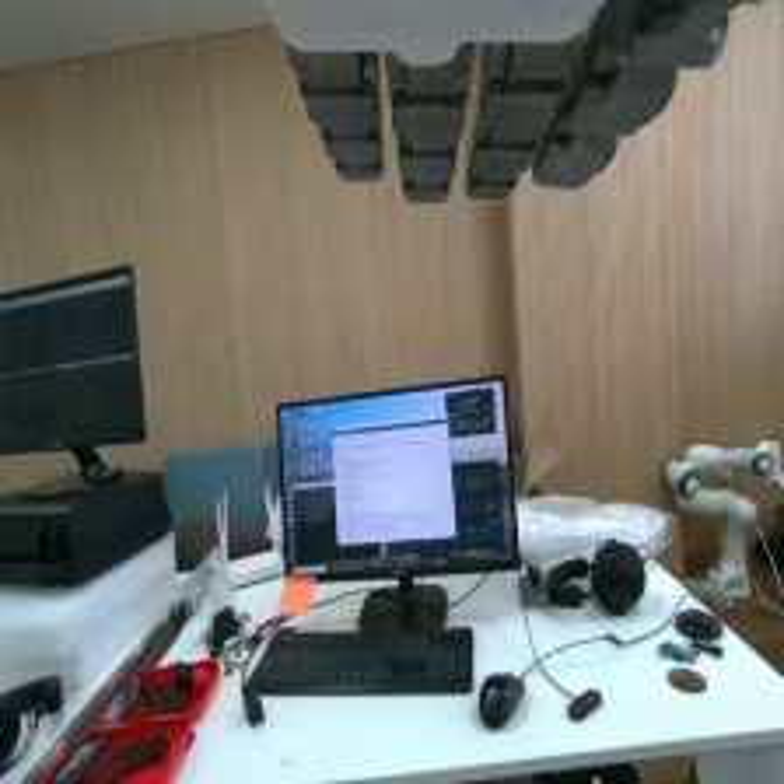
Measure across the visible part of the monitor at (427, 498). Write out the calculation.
True span ≈ 53.4 cm
Edges: (283, 512), (513, 490)
Span in pixels = sqrt((513 - 283)^2 + (512 - 490)^2) = 231 px
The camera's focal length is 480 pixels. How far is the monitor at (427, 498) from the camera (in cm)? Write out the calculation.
Depth = focal length * true span / span in pixels = 480 * 53.4 / 231 = 111.0 cm
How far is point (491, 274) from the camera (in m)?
2.712
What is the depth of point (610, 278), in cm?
248.8
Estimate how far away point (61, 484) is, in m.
1.227
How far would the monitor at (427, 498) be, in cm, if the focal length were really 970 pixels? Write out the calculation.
Depth = focal length * true span / span in pixels = 970 * 53.4 / 231 = 224.2 cm
